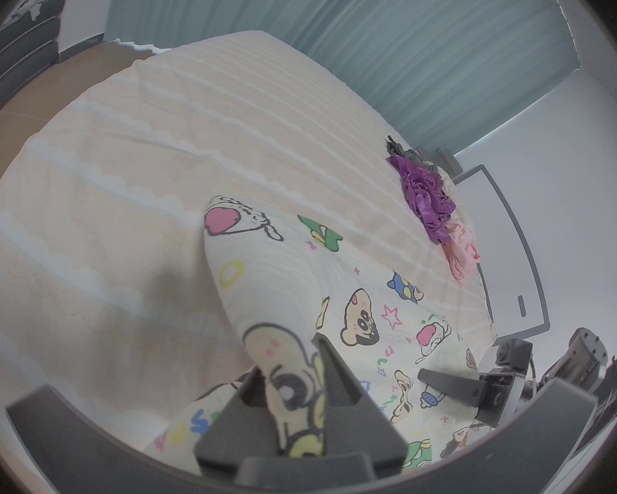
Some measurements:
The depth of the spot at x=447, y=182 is 119.1 centimeters.
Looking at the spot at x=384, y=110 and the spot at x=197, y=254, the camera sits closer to the spot at x=197, y=254.
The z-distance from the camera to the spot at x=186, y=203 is 13.2 centimeters.
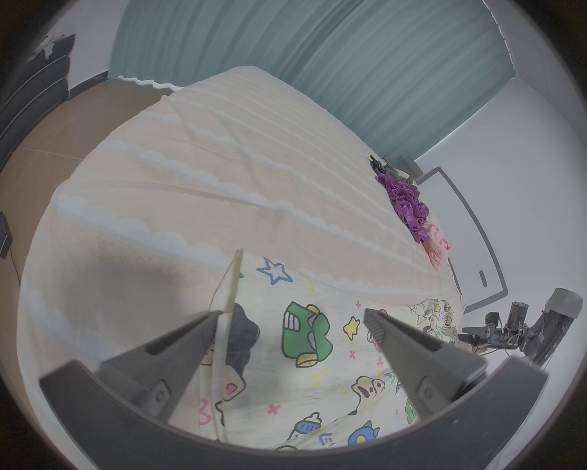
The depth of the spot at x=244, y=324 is 8.4 centimeters.
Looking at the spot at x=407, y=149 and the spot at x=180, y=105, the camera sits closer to the spot at x=180, y=105.
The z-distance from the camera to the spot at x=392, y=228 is 37.4 centimeters.
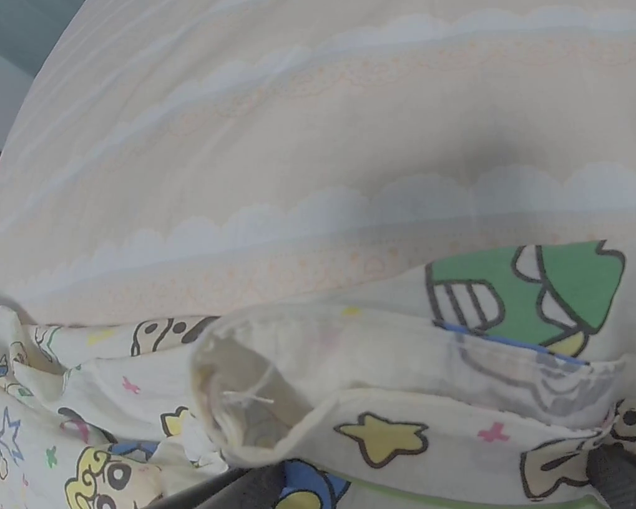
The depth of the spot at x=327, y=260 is 9.6 centimeters.
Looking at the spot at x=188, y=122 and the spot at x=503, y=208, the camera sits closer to the spot at x=503, y=208.
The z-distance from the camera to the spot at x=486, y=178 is 8.1 centimeters.
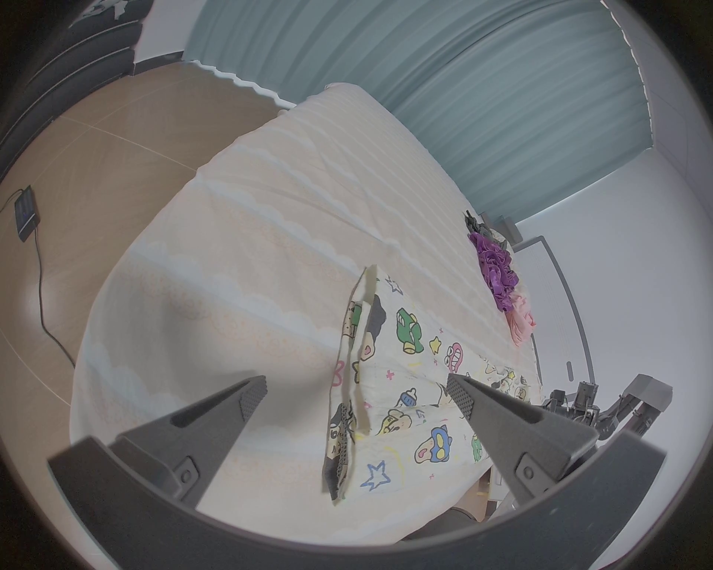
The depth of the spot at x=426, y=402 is 15.5 centimeters.
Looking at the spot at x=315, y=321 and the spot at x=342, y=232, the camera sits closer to the spot at x=315, y=321.
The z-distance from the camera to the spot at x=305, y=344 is 13.0 centimeters.
